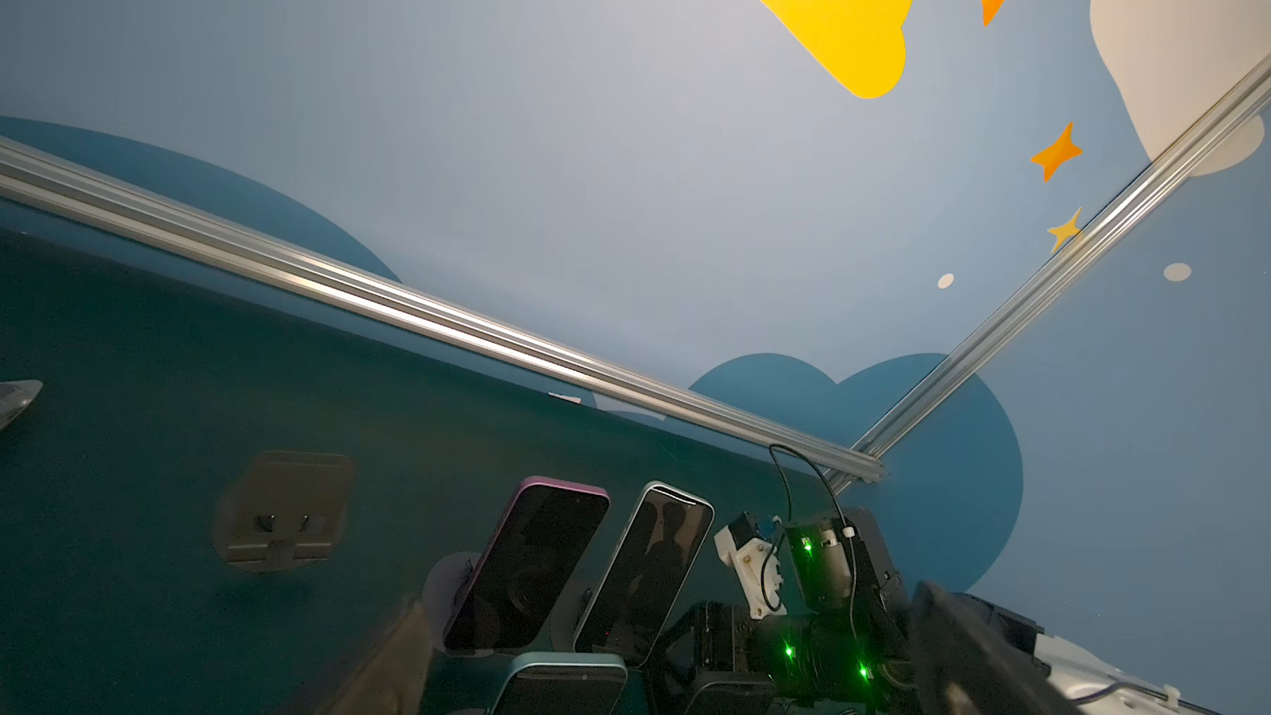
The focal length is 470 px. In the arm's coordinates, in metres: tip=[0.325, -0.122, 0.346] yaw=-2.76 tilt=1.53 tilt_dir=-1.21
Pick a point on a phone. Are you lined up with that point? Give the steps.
Phone: at (627, 610)
Where the gripper would land if lowered vertically: below the image
Offset right in the image ≈ 0.130 m
Offset up in the image ≈ 0.176 m
Image right, in the arm's axes = (cos(yaw), sin(yaw)) = (cos(-2.76), sin(-2.76)) = (-0.928, -0.372)
Image up, in the arm's axes = (-sin(yaw), cos(yaw)) = (0.372, -0.928)
Move = offset right × image right + offset up × image up = 0.130 × (-0.928, -0.372) + 0.176 × (0.372, -0.928) = (-0.055, -0.212) m
Goal = tip + move = (0.325, -0.122) + (-0.055, -0.212) = (0.270, -0.334) m
Length of the move = √((-0.055)² + (-0.212)²) = 0.219 m
Lined up (within 0.02 m)? 0.219 ≥ 0.02, so no
